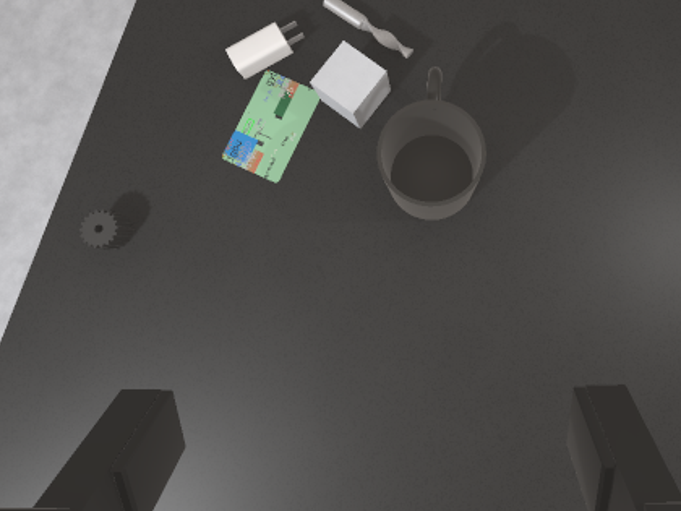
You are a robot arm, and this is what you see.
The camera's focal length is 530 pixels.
How far off is the plug located at (261, 49) from whoever took this picture (cm)? Reply in plain English.
Answer: The camera sees the plug located at (261, 49) at a depth of 43.2 cm.
How far from the camera would you say the card located at (271, 125) is (cm)? Reply in plain English.
Answer: From the lens, the card located at (271, 125) is about 45.2 cm away.
From the camera, how far is the surface at (51, 49) (cm)? Reply in plain English.
Answer: Relative to the camera, the surface at (51, 49) sits at a depth of 146.6 cm.
